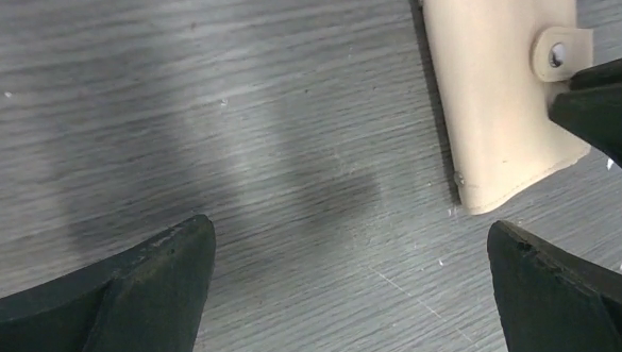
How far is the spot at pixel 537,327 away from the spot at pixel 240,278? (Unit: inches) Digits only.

3.9

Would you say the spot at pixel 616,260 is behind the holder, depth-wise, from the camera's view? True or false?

true

